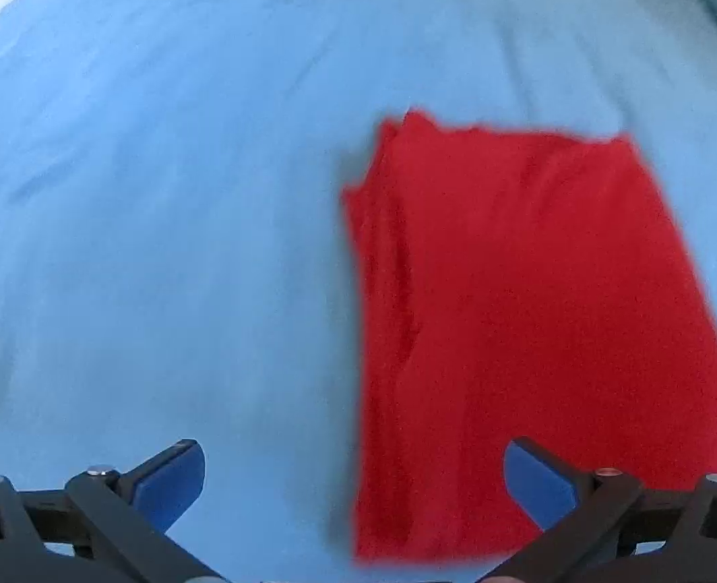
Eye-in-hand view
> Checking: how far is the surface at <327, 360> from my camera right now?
23.6 cm
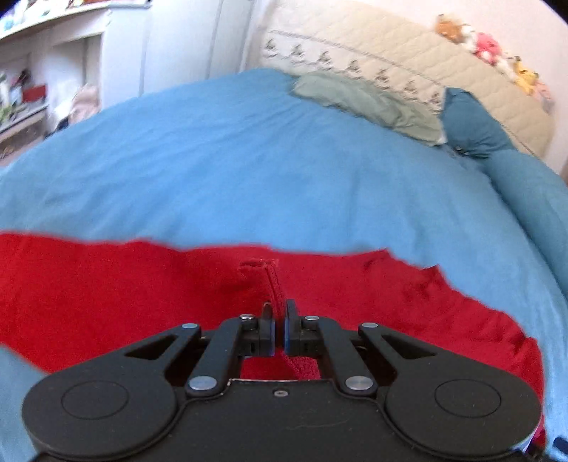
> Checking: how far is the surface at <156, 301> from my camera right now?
19.2 cm
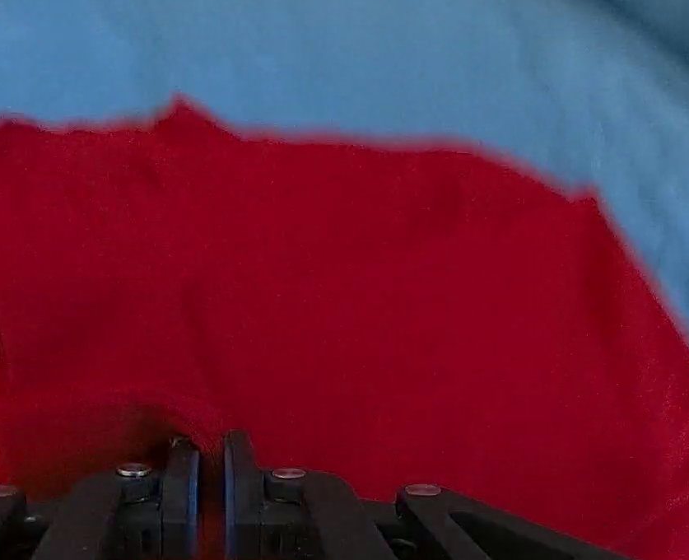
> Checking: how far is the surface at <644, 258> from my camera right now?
28.8 cm
